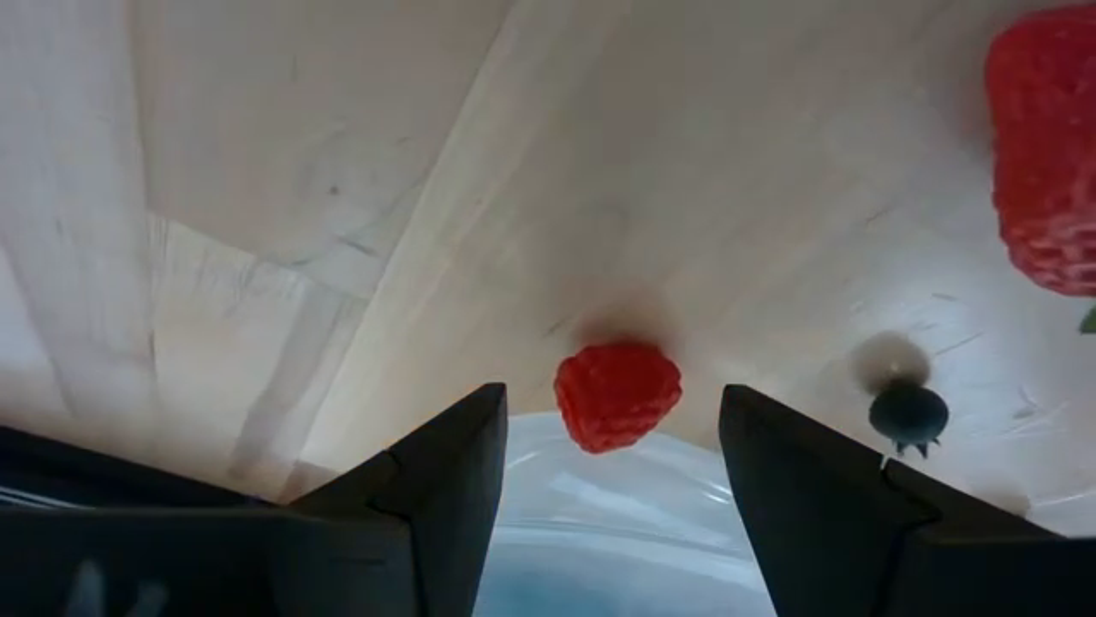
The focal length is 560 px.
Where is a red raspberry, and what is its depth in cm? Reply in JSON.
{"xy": [619, 395], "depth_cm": 12.7}
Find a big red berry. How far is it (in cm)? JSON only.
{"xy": [1045, 155], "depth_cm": 6.5}
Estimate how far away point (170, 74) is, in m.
0.095
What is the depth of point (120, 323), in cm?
15.4
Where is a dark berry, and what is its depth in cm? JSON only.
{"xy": [906, 413], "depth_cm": 12.5}
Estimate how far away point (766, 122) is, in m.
0.091
